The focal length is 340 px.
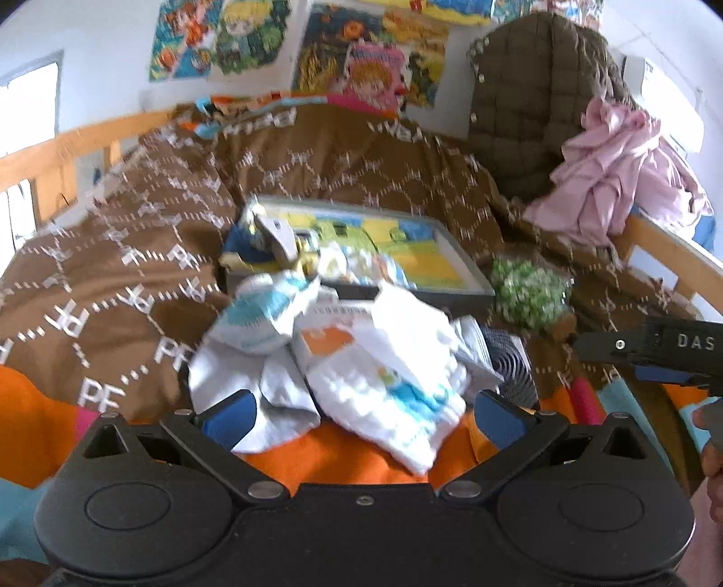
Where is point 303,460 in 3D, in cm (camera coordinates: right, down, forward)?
(-4.4, 10.5, 22.0)

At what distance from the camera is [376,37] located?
0.928 metres

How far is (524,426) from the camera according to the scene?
3.79 inches

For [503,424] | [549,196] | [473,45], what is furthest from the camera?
[473,45]

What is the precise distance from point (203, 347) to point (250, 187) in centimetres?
43.8

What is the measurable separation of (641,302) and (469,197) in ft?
1.456

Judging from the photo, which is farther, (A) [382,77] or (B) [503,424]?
(A) [382,77]

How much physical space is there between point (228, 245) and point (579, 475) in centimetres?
42.8

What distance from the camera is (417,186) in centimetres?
71.5

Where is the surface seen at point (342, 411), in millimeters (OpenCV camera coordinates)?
(-18, 76, 250)

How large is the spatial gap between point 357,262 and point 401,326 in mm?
220

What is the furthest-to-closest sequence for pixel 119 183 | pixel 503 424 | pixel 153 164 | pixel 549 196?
pixel 549 196
pixel 153 164
pixel 119 183
pixel 503 424

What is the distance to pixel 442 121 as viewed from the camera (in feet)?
3.792

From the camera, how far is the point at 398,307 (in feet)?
0.903

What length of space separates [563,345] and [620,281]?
0.185m

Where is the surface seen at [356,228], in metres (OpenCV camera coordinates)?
(-0.017, -0.151, 0.600)

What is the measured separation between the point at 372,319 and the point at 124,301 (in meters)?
0.222

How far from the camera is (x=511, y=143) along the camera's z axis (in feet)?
2.740

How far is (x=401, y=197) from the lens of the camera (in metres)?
0.692

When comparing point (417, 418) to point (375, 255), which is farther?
point (375, 255)

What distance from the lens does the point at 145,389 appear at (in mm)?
215

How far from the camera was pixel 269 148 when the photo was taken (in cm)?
64.1

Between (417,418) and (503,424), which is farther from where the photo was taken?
(417,418)
